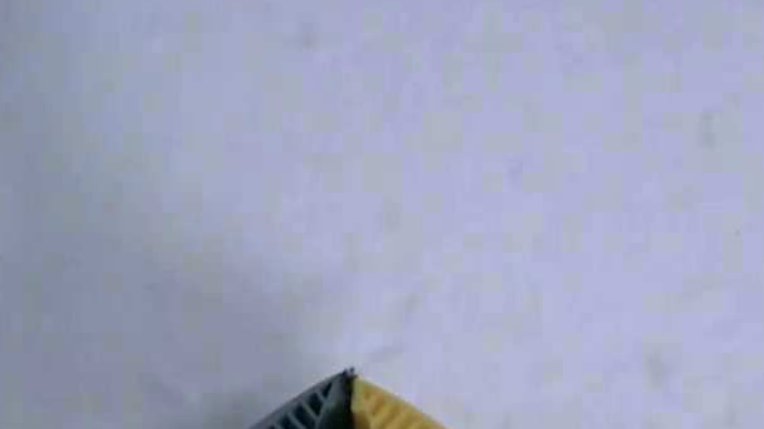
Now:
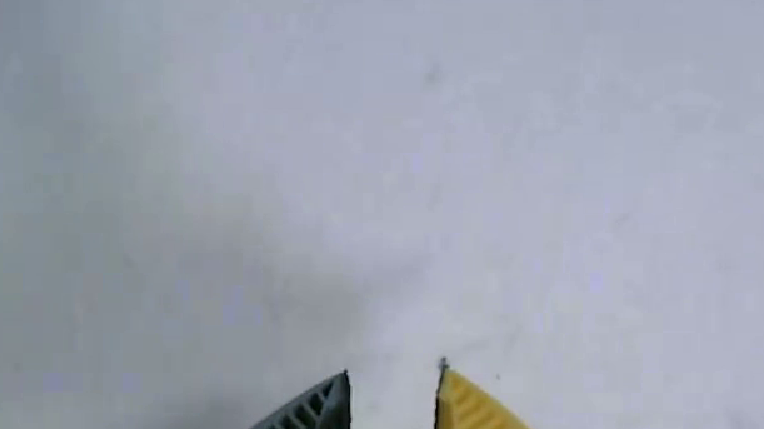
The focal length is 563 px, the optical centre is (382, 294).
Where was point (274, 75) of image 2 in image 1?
[145, 59]
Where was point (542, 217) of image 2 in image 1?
[438, 180]
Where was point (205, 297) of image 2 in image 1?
[89, 293]
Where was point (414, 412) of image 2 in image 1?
hidden
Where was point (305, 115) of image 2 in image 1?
[181, 97]
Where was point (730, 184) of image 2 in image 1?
[631, 130]
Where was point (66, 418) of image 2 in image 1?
out of view
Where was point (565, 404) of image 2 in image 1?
[476, 368]
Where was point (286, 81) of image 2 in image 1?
[159, 65]
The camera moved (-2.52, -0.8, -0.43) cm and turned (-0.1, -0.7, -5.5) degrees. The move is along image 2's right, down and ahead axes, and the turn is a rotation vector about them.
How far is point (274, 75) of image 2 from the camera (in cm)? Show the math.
Match in image 1: (145, 59)
Lens distortion: small
Without the rotation = (145, 59) rotated by (0.1, 0.7, 5.5) degrees = (176, 38)
Shift in x = 176 - 274 = -98 px
Pixels from centre = 176 - 382 = -206 px
Depth = (focal length * move right - pixels from centre * move ahead) / shift = (563 * (-2.52) - (-206) * (-0.43)) / (-98) = (-1418.76 - 88.58) / (-98) = -1507.34 / (-98) = 15.4 cm
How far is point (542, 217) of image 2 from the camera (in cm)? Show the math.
Match in image 1: (438, 180)
Lens distortion: small
Without the rotation = (438, 180) rotated by (0.1, 0.7, 5.5) degrees = (456, 185)
Shift in x = 456 - 542 = -86 px
Pixels from centre = 456 - 382 = 74 px
Depth = (focal length * move right - pixels from centre * move ahead) / shift = (563 * (-2.52) - 74 * (-0.43)) / (-86) = (-1418.76 - (-31.82)) / (-86) = -1386.94 / (-86) = 16.1 cm
